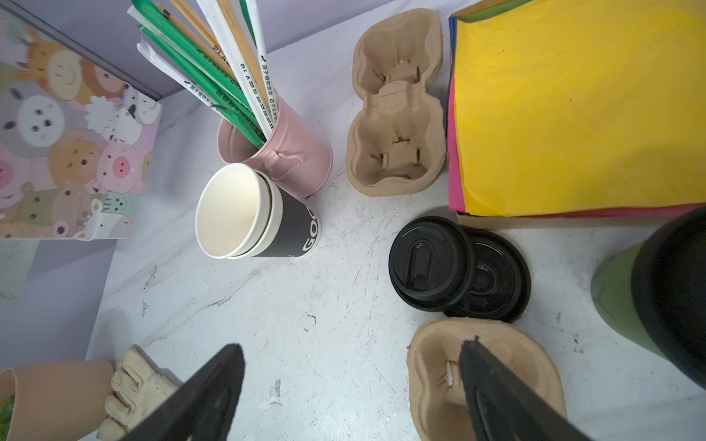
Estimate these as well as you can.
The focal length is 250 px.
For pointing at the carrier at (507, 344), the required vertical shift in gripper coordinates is down.
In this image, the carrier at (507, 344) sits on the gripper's right.
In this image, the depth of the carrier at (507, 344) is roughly 19.5 centimeters.
